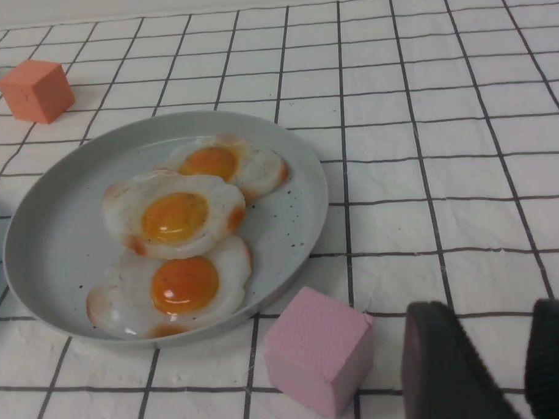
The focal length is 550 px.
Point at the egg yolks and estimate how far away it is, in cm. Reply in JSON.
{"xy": [175, 215], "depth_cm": 31.8}
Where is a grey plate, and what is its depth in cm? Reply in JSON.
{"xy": [60, 241], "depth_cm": 33.8}
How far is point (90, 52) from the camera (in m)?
0.528
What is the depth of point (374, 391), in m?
0.244
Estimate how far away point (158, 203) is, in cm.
32.9
